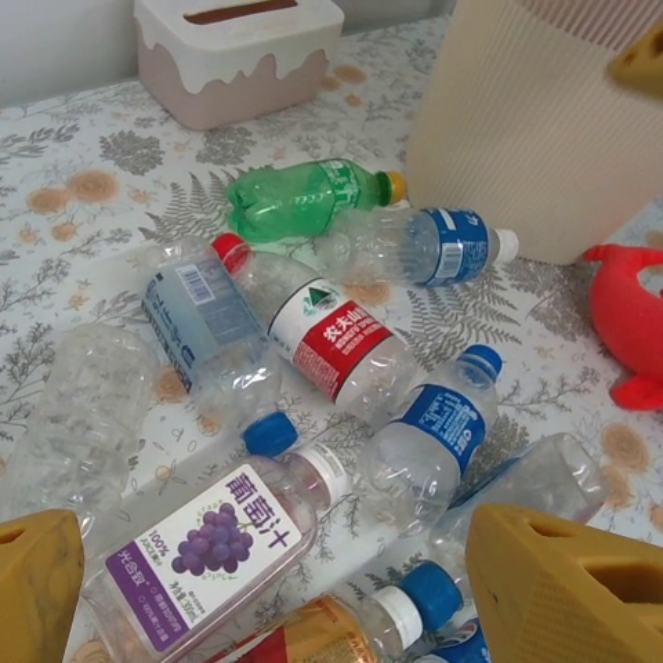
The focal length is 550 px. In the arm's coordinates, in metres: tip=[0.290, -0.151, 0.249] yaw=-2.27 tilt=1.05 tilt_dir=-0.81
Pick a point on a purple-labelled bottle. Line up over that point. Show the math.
Purple-labelled bottle: at (207, 550)
Spot straight below the gripper: (198, 641)
Error right in the image ≈ 0.003 m
Error up in the image ≈ 0.042 m
Image right, in the arm's axes = (cos(yaw), sin(yaw)) = (cos(-2.27), sin(-2.27)) = (-0.644, -0.765)
Image up, in the arm's axes = (-sin(yaw), cos(yaw)) = (0.765, -0.644)
Move = error right * image right + error up * image up = 0.003 * (-0.644, -0.765) + 0.042 * (0.765, -0.644) = (0.030, -0.029) m
New position = tip + move = (0.290, -0.151) + (0.030, -0.029) = (0.320, -0.180) m
Length of the move = sqrt(0.030^2 + (-0.029)^2) = 0.042 m
Lined up before the move (within 0.02 m)? 0.042 >= 0.02, so no
